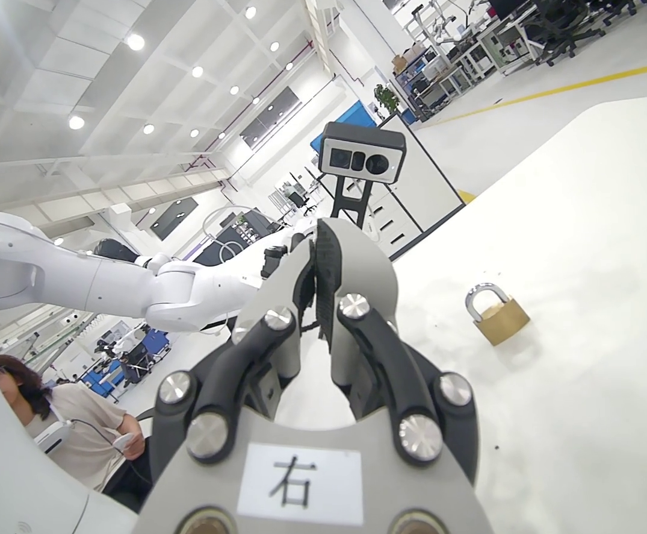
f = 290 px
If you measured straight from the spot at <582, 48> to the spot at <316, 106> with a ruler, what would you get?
approximately 416.9 cm
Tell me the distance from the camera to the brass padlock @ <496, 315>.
approximately 28.6 cm
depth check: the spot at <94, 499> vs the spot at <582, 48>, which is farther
the spot at <582, 48>
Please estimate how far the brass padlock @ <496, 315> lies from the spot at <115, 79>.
approximately 481.6 cm
